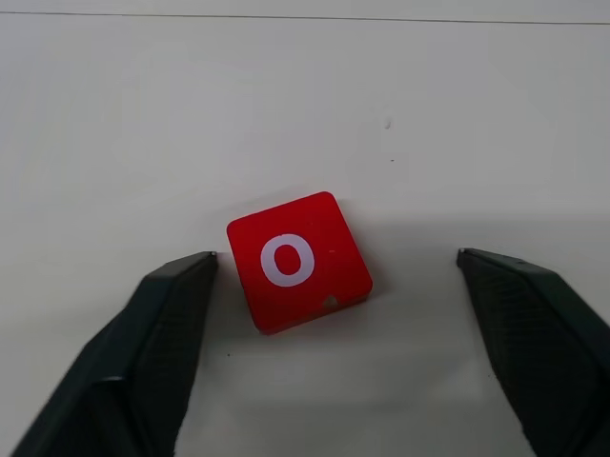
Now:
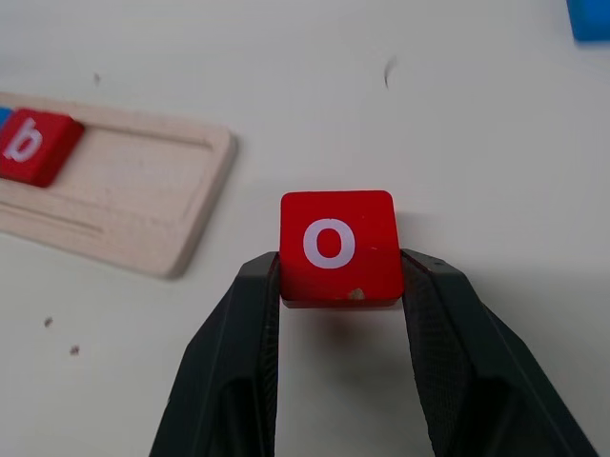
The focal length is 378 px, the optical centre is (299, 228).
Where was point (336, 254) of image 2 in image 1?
moved
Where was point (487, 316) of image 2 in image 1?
on the gripper
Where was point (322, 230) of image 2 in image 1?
moved
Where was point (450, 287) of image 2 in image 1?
on the gripper
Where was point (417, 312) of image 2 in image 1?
on the gripper
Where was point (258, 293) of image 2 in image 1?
on the gripper
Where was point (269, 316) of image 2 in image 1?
on the gripper
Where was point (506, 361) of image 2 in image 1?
on the gripper
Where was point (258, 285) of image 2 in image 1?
on the gripper
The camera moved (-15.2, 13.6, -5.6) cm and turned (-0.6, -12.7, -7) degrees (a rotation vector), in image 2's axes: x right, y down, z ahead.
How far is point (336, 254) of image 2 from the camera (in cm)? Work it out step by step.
Same point in image 1: it moved, so can't triangulate
Depth by eye: about 9.6 cm
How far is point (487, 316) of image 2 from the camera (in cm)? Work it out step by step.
Same point in image 1: it moves with the camera, so can't triangulate
Depth by eye: about 6.7 cm
